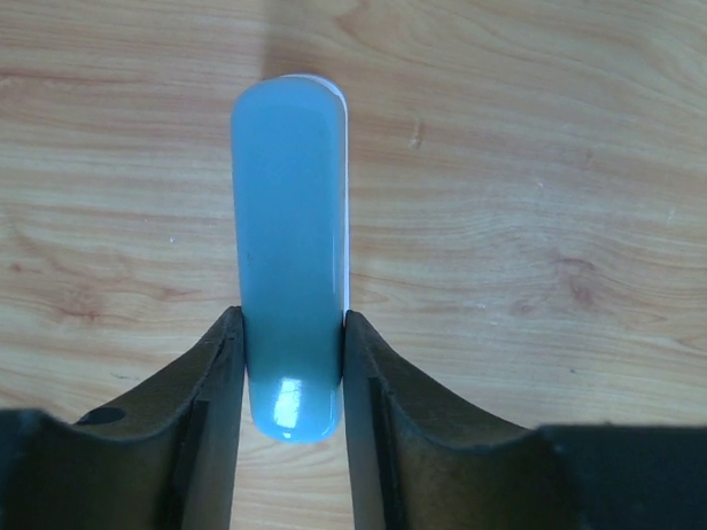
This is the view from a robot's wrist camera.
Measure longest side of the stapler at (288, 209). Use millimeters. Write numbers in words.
ninety-six millimetres
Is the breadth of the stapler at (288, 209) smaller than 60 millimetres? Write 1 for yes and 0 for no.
1
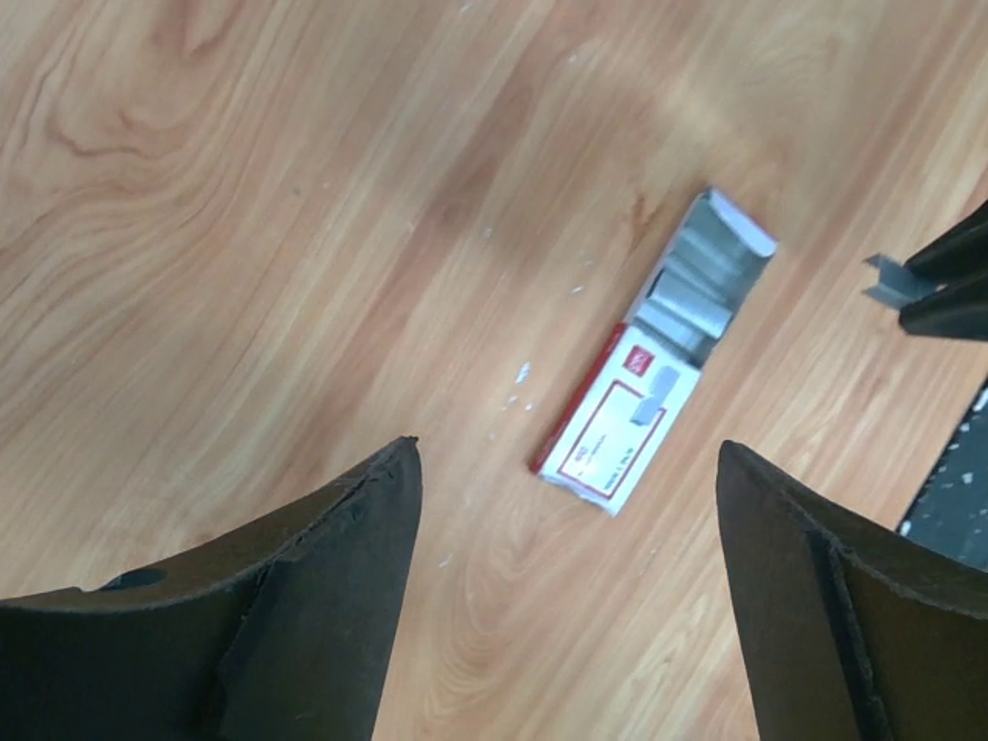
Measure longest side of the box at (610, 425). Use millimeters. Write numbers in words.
one hundred twenty-seven millimetres
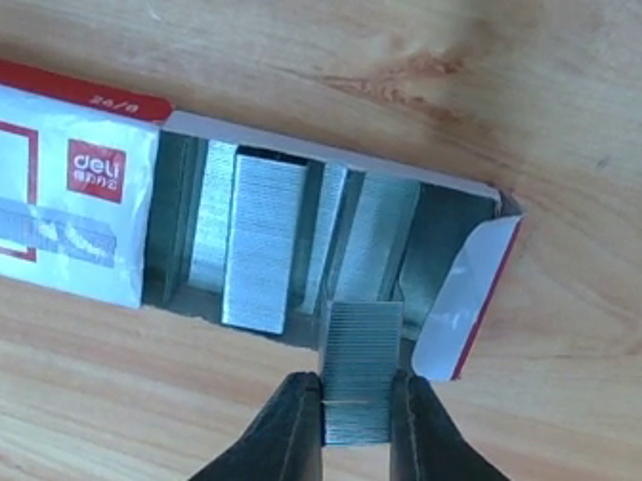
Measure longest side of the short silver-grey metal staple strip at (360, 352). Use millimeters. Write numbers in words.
twenty-five millimetres
